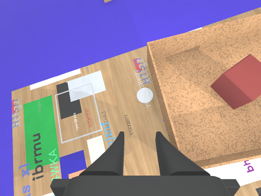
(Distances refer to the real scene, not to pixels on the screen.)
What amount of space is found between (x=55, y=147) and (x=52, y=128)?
0.025 meters

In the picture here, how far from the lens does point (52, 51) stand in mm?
1122

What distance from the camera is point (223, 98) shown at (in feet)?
0.590

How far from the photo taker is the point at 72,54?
1.091 meters

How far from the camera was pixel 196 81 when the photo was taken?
0.638 feet

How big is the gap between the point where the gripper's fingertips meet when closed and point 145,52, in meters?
0.126

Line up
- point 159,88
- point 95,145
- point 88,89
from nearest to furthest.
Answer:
point 159,88, point 95,145, point 88,89

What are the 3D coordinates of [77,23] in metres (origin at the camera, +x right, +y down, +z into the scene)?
(-0.421, -0.594, 1.180)

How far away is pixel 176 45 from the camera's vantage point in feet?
0.623

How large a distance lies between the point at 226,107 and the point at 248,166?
0.067 metres

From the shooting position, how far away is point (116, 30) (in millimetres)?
1109

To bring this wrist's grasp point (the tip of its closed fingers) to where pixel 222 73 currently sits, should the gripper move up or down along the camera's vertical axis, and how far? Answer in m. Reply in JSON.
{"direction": "up", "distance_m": 0.074}

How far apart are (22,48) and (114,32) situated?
2.443ft

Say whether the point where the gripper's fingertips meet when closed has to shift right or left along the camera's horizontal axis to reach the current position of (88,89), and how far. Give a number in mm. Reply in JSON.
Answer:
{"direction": "left", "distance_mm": 71}

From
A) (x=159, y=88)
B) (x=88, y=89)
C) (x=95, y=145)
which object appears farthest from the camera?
(x=88, y=89)

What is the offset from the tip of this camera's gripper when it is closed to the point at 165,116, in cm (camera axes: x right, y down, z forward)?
(2.9, -2.0, 0.8)

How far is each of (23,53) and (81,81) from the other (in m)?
1.242

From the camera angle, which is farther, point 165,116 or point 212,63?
point 212,63

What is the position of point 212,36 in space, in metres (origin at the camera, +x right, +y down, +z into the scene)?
(0.104, -0.078, 0.187)

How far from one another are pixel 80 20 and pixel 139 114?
1.251 metres

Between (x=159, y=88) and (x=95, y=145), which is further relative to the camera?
(x=95, y=145)

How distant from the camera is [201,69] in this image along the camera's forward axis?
0.199 metres

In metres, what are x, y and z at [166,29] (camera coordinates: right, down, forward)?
(0.255, -0.491, 1.058)

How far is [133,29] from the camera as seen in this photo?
109.3 centimetres

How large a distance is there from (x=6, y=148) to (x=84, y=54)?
2.571ft

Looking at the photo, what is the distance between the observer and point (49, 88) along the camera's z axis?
0.223 metres
